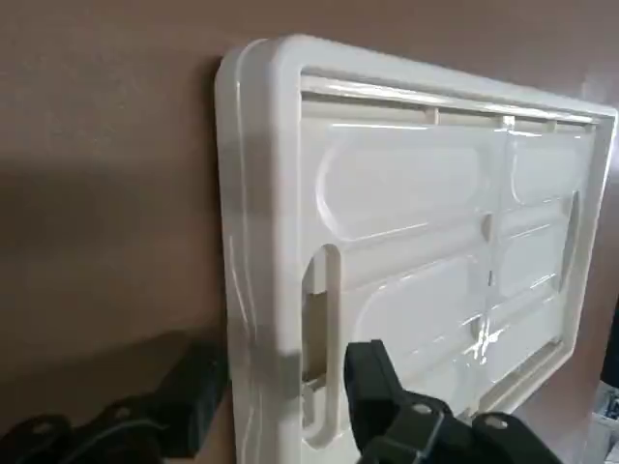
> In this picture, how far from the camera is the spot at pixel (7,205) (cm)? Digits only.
12.6
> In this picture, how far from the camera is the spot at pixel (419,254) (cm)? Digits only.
22.9
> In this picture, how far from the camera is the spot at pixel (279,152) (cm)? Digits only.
13.8
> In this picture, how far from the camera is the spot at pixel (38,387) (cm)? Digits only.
14.1
